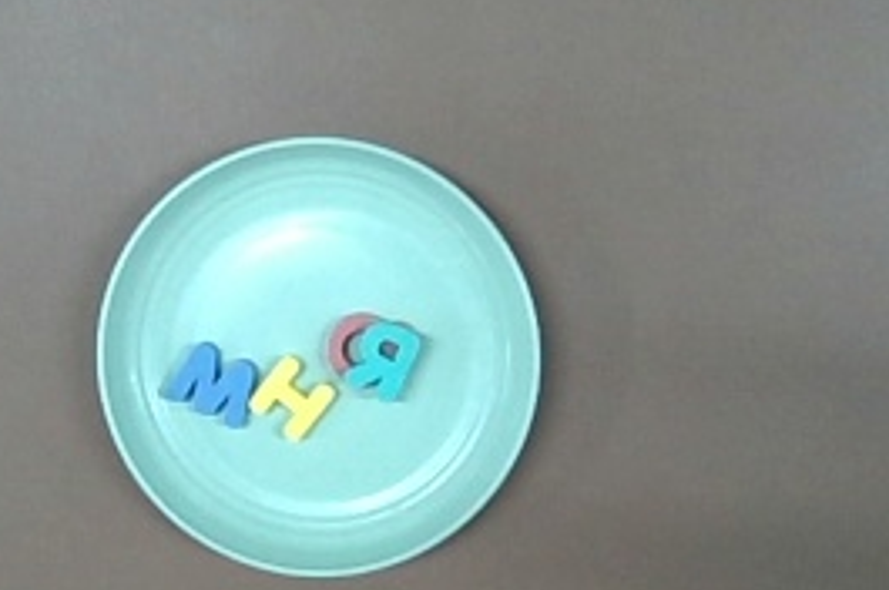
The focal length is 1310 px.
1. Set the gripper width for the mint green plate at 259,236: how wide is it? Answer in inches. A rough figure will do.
around 8 in
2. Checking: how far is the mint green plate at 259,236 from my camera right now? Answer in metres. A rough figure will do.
around 0.60 m
